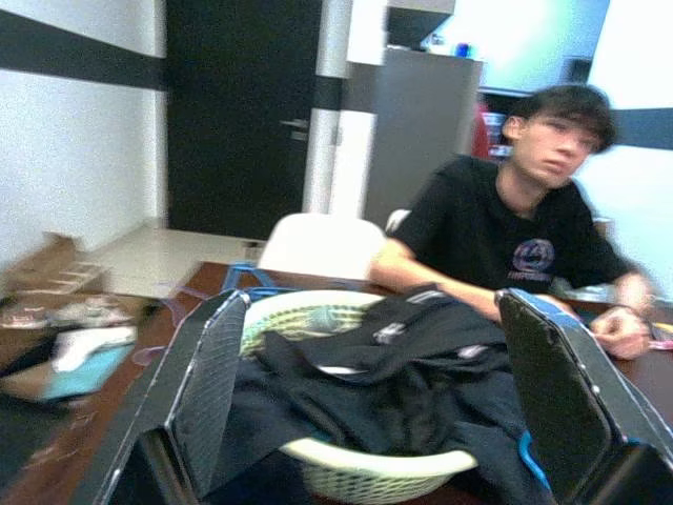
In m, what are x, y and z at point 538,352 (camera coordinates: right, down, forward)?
(0.040, 0.021, 0.088)

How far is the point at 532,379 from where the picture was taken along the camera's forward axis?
0.090m

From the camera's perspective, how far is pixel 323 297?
0.602 meters

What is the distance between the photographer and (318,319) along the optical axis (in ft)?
1.928

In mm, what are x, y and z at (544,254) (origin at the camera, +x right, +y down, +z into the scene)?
(478, 6, 1014)

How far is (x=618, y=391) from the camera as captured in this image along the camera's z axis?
0.229 ft

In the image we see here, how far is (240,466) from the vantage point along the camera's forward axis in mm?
290

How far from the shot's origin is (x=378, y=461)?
30.0cm

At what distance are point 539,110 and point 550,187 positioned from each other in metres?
0.166

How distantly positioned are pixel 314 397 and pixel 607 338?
24.26 inches

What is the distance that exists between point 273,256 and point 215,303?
3.131 ft

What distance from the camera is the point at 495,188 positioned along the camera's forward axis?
0.975 meters

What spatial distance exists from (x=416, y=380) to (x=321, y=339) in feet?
0.442

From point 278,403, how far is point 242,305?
0.240 metres

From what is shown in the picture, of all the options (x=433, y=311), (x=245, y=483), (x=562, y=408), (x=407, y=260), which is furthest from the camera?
(x=407, y=260)

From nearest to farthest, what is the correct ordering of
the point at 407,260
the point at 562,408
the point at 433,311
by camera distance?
the point at 562,408, the point at 433,311, the point at 407,260

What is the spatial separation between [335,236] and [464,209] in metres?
0.315

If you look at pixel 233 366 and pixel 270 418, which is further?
pixel 270 418

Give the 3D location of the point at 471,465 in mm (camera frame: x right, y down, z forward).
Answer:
(97, 160, 320)

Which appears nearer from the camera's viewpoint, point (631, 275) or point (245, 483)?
point (245, 483)

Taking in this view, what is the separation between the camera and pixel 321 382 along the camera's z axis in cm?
37.1

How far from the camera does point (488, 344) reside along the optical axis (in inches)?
17.22

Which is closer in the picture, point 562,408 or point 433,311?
point 562,408
